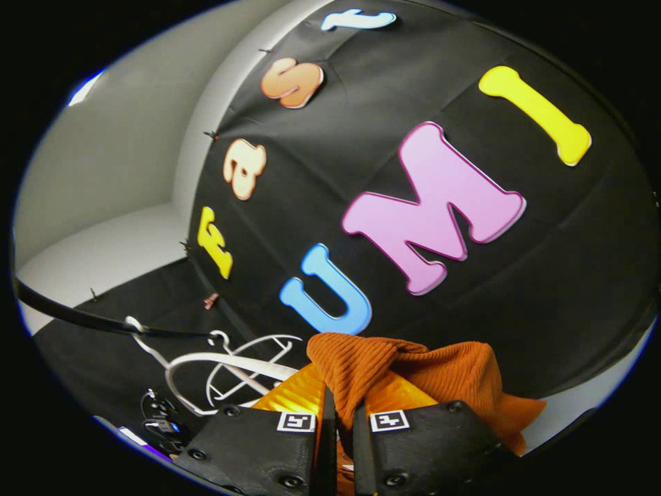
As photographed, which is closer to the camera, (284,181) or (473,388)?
(473,388)

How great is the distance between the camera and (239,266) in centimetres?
86.7

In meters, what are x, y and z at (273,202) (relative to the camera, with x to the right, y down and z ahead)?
(-0.180, -0.162, 0.658)

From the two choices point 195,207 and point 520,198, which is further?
point 195,207

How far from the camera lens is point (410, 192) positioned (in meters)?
0.424

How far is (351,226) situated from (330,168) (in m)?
0.171

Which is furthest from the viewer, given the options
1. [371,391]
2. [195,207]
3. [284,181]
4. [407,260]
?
[195,207]

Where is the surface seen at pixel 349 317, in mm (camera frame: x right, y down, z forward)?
(55, 232, 622)

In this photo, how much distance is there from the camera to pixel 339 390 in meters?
0.086

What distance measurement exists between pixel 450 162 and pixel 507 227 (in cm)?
18.6

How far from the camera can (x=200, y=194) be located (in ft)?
3.085

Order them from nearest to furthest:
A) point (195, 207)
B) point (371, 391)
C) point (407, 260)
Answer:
point (371, 391) → point (407, 260) → point (195, 207)

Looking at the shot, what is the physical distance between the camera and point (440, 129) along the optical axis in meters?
0.337

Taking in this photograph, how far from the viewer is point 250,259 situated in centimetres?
80.7

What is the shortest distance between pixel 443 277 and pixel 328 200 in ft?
1.139

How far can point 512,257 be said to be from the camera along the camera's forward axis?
340mm

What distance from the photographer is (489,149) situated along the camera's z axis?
0.293 meters

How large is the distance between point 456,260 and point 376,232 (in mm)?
195

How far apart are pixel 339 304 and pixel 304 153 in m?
0.492

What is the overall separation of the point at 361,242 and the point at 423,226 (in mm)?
160

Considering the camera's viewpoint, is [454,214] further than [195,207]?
No

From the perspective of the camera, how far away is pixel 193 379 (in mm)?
792

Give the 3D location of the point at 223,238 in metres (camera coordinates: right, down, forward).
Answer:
(-0.470, -0.049, 0.887)
